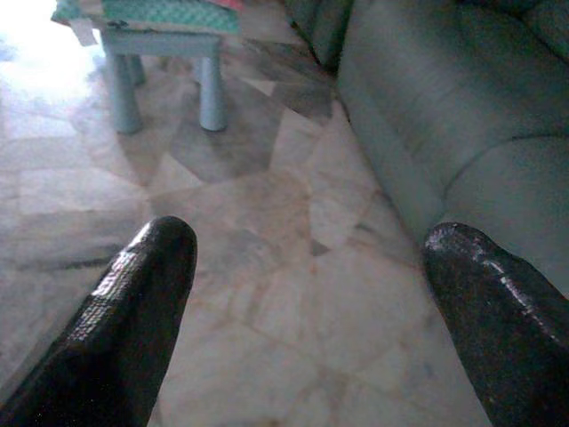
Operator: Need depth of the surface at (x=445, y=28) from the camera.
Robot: That's 0.857 m.
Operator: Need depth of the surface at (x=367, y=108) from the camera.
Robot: That's 1.026 m.
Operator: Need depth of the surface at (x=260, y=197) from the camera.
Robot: That's 1.034 m.
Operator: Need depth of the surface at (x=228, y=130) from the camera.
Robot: That's 1.190 m.
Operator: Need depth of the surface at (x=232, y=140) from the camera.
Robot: That's 1.162 m.
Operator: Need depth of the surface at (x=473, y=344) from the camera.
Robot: That's 0.079 m.
